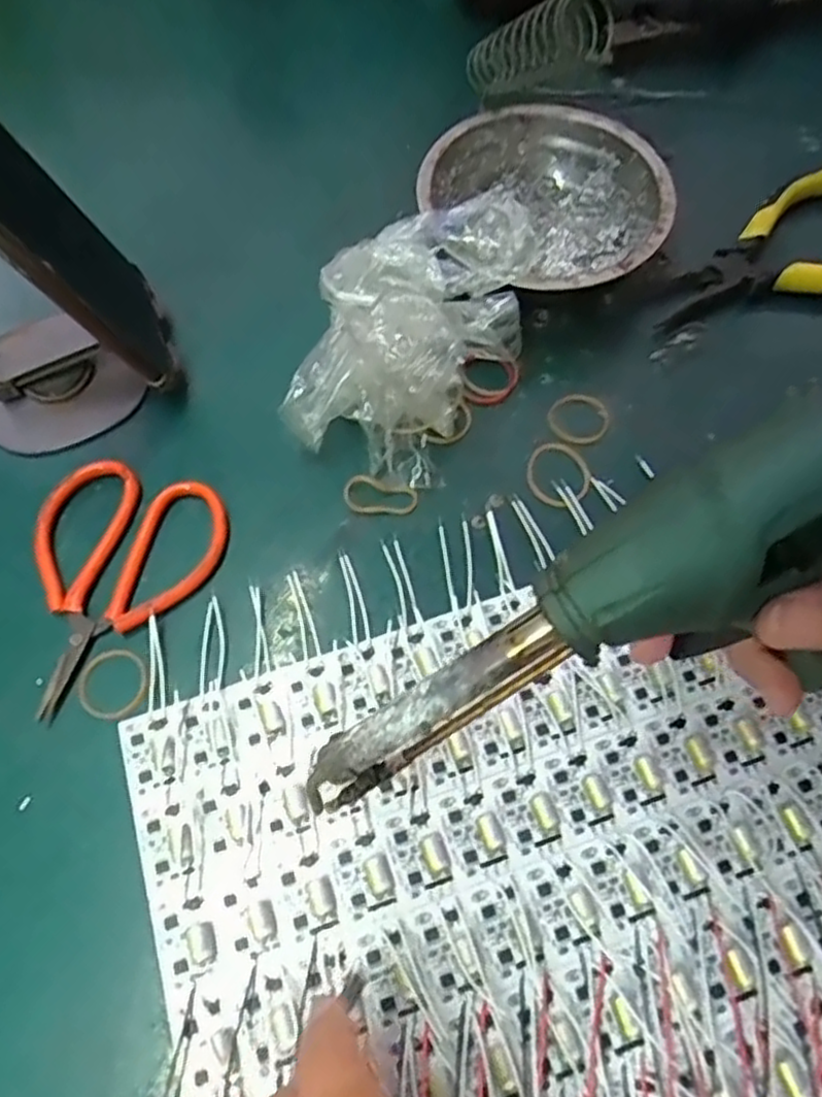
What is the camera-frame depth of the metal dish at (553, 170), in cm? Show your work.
Opposite edges: (416, 198), (676, 198)
Real size across the line of sight ≈ 14.1 cm
Apparent size = 676 − 416 = 260 px
Focal length ≈ 720 px
Depth = focal length × real size ÷ apparent size = 720 × 14.1 ÷ 260 = 39.0 cm
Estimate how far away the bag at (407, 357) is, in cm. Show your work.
Opposite edges: (499, 190), (409, 487)
Real size across the line of sight ≈ 14.6 cm
Apparent size = √((499 − 409)² + (487 − 190)²) = 310 px
Depth = focal length × real size ÷ apparent size = 720 × 14.6 ÷ 310 = 33.9 cm
